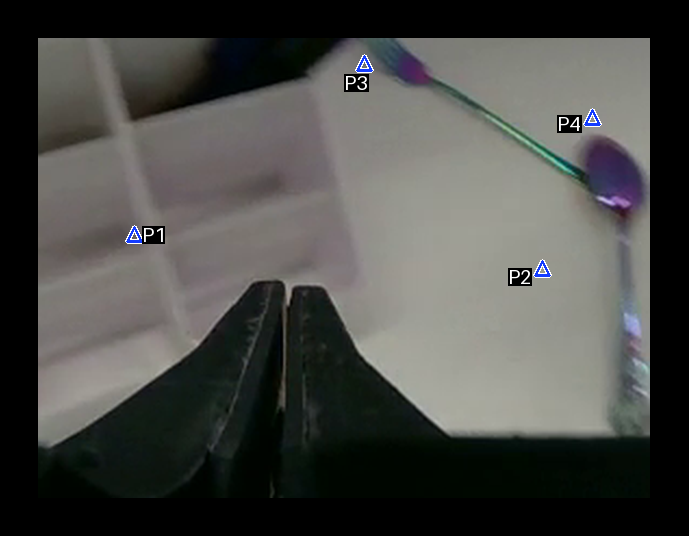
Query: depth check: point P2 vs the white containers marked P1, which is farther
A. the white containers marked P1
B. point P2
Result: B
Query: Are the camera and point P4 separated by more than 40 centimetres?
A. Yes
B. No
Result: A
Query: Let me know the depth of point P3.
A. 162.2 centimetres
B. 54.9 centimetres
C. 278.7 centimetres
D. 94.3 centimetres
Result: B
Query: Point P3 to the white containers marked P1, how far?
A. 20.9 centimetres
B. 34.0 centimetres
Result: A
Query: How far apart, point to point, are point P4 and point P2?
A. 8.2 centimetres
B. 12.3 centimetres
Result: B
